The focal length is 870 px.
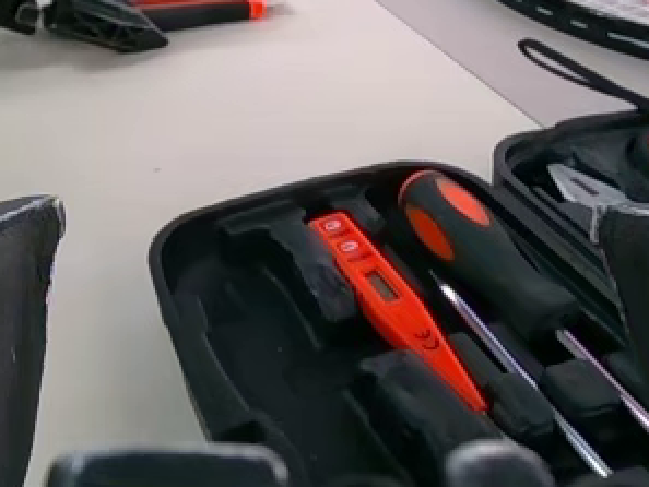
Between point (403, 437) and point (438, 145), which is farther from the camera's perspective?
point (438, 145)

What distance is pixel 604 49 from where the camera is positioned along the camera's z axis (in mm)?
546

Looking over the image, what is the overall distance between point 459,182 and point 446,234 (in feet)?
0.133

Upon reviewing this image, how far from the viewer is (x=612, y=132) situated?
0.401 m

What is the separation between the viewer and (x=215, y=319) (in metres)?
0.300

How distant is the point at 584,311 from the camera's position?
29.7cm

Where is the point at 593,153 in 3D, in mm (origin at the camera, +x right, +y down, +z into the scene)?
(118, -40, 386)

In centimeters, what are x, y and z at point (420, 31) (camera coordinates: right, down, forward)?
(6.3, -13.9, 56.3)

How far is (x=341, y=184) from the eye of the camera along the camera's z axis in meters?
0.348

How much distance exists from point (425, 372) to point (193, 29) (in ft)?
1.131

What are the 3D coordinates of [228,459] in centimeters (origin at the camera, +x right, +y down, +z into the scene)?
(-0.6, 1.2, 5.0)

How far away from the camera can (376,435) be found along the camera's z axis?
0.265m

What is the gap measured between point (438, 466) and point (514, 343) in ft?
0.210

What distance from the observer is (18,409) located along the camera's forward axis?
8.2 cm

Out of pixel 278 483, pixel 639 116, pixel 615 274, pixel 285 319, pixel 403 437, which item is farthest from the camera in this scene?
pixel 639 116

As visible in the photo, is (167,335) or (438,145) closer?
(167,335)

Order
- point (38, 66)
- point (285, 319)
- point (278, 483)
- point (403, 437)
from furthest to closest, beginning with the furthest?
point (38, 66), point (285, 319), point (403, 437), point (278, 483)

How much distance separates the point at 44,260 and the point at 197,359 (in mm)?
178

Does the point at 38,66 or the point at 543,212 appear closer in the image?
the point at 543,212

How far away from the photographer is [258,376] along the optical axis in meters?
0.279

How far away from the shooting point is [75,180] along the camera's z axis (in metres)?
0.389

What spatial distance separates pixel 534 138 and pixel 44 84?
10.34 inches

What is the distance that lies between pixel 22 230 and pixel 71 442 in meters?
0.195
